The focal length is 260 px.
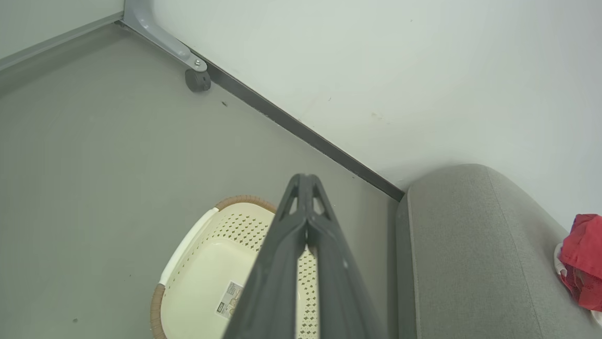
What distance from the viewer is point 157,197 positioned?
50.0 centimetres

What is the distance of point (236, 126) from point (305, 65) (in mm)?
247

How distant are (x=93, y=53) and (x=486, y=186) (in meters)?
0.99

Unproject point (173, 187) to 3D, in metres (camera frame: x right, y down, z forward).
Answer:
(-0.266, 0.038, 0.528)

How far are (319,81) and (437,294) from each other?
0.58m

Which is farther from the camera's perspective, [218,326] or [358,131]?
[358,131]

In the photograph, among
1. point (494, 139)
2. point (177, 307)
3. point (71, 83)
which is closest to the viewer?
point (177, 307)

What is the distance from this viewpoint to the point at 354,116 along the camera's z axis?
0.72 meters

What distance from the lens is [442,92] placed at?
60.5 centimetres

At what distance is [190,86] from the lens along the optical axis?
2.209 ft

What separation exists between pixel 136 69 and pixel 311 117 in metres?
0.47

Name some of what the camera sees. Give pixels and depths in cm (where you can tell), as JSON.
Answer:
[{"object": "basket", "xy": [197, 266], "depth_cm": 47.5}, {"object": "label", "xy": [229, 299]}, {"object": "floor", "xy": [72, 157], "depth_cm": 45.1}]

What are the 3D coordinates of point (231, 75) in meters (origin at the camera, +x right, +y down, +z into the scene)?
(-0.194, -0.264, 0.713)

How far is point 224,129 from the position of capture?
26.65 inches

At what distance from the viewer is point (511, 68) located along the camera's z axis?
1.735 ft

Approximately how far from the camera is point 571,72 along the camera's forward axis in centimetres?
49.9

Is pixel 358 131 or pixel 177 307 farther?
pixel 358 131

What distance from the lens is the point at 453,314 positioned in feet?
1.58
